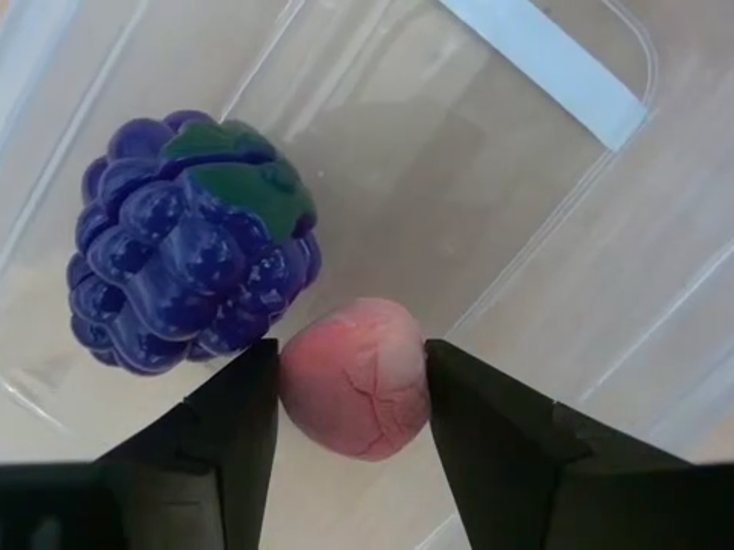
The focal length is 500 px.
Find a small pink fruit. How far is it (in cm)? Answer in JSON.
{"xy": [357, 376], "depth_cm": 9.0}
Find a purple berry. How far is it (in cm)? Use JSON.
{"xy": [188, 242], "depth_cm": 8.5}
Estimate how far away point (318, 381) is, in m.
0.092
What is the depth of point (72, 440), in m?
0.149
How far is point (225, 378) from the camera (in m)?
0.085
